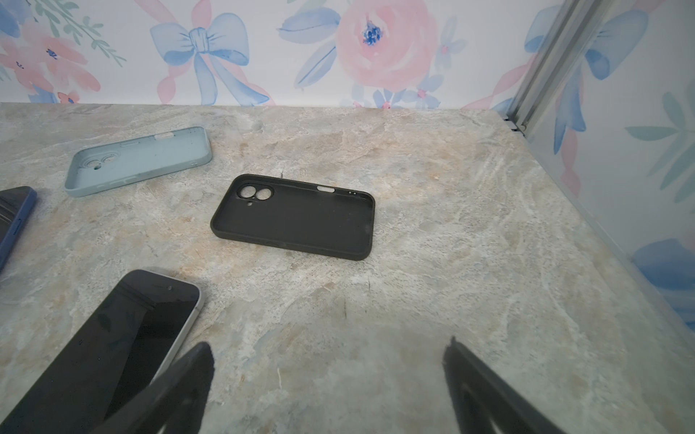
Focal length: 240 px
the dark phone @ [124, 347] is the destination; in depth from the camera, the phone case @ [310, 217] goes closer
Which way the phone case @ [310, 217] moves to reach the dark phone, left or right in the image: left.
The vertical direction in the picture that takes the phone case @ [310, 217] to the dark phone is down.
